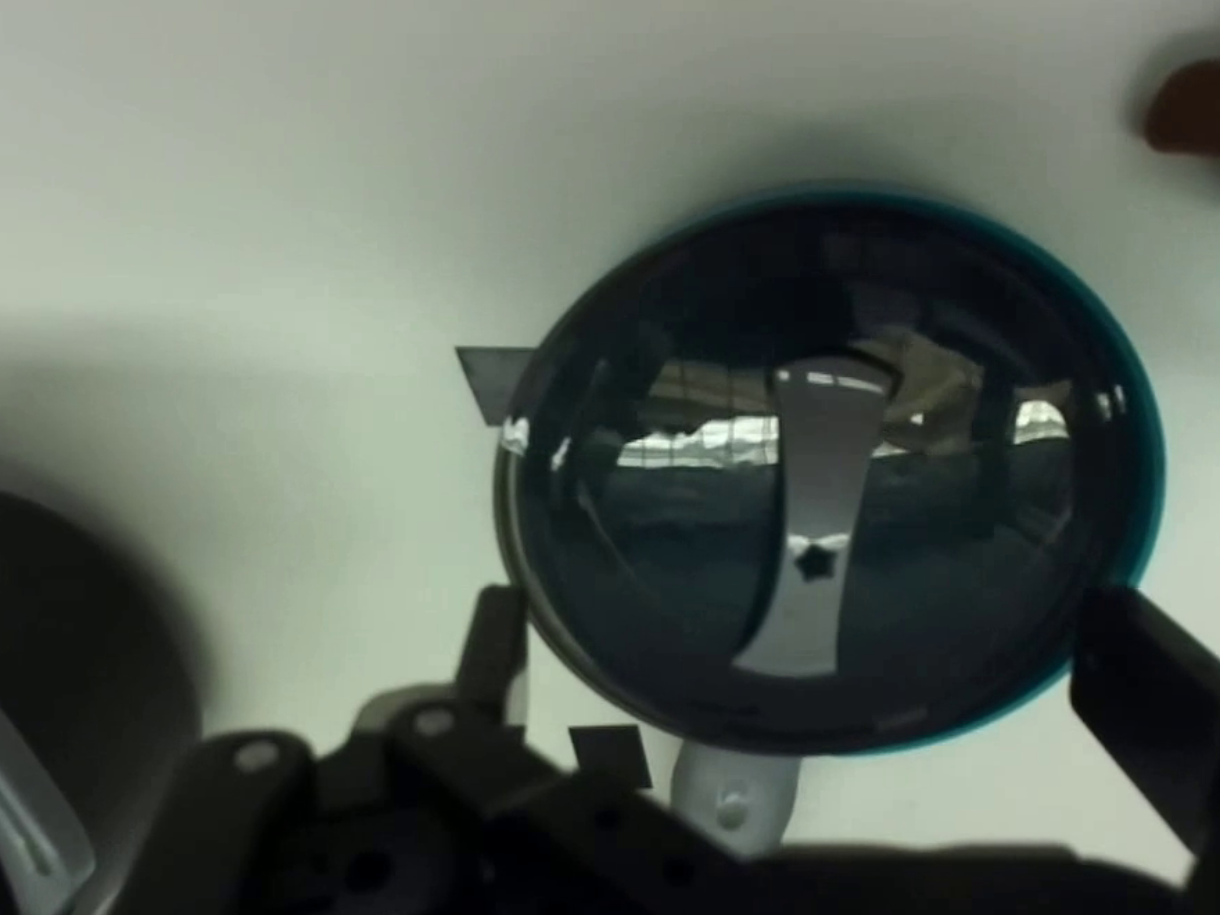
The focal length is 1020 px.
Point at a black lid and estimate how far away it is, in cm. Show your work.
Position in the image: (739, 505)
Endpoints: (495, 473), (1162, 473)
Size in the image = 1162 - 495 = 667 px
True size ~ 11.3 cm
Distance = focal length * true size / size in the image = 1020 * 11.3 / 667 = 17.3 cm
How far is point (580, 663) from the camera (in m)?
0.20
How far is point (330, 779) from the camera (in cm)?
11.2
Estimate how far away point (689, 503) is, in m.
0.18
